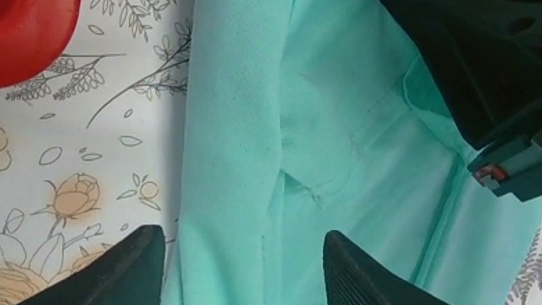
Fingertips to the cloth at pixel (318, 133): how far?
Answer:
I'd put it at 10.5 centimeters.
